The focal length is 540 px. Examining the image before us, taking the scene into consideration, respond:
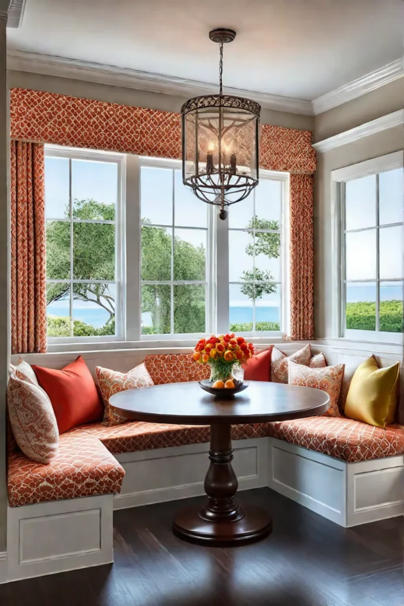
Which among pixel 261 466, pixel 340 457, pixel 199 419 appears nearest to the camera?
pixel 199 419

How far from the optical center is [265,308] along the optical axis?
4895 mm

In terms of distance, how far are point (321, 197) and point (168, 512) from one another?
2943mm

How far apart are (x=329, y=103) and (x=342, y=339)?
201cm

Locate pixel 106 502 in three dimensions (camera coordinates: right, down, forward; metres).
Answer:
(-0.49, 1.02, 2.78)

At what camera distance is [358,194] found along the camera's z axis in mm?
4484

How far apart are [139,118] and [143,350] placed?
5.88 feet

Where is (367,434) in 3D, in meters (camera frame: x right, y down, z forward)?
(1.02, 0.81, 3.38)

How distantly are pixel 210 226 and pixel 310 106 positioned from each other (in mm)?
1407

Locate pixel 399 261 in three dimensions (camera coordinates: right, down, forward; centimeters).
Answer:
(144, -30, 398)

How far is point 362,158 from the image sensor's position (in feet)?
14.2

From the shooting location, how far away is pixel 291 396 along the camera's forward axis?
3.18m

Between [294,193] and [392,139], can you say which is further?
[294,193]

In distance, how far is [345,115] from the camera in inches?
178

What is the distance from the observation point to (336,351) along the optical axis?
14.3 ft

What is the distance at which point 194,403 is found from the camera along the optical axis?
300cm

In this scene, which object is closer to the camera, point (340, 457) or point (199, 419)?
point (199, 419)

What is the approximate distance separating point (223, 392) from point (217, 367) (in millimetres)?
153

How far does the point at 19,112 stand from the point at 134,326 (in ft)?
5.75

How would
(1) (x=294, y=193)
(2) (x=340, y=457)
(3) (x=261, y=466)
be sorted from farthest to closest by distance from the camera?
(1) (x=294, y=193) → (3) (x=261, y=466) → (2) (x=340, y=457)

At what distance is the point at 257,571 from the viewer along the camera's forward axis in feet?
8.78

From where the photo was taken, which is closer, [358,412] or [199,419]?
[199,419]

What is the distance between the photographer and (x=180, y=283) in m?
4.55
